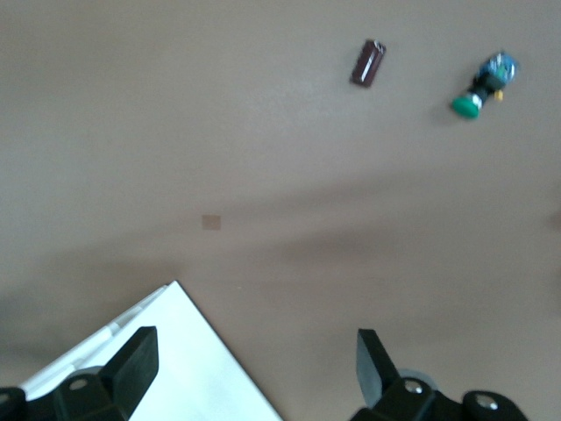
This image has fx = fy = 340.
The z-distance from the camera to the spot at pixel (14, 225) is 0.570 m.
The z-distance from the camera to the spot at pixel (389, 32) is 0.444 m.
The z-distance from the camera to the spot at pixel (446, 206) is 0.486 m.
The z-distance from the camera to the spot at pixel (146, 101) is 0.500 m.
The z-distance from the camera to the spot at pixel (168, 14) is 0.470 m.
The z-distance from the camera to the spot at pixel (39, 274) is 0.586 m.
